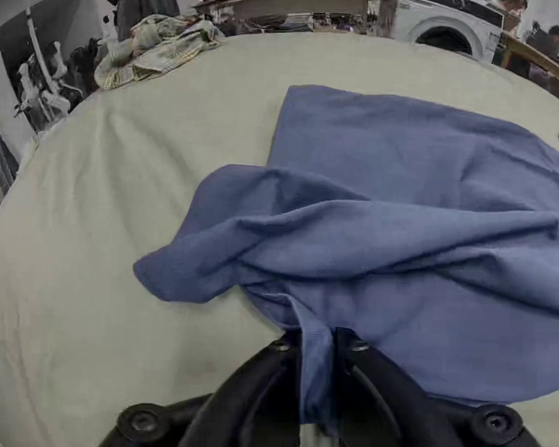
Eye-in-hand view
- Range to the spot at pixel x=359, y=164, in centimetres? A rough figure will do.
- Roughly 17 centimetres.
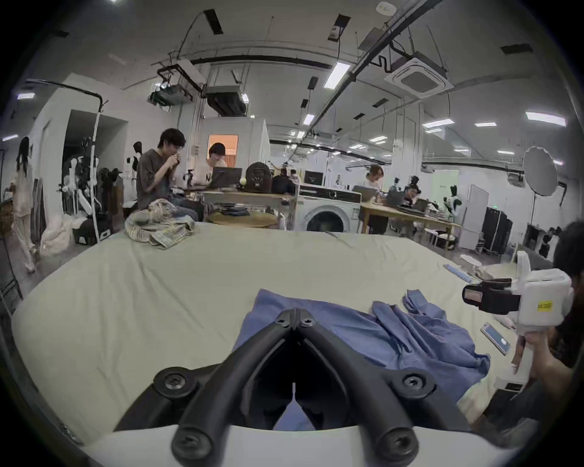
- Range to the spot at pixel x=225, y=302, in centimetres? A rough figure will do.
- Roughly 38 centimetres.
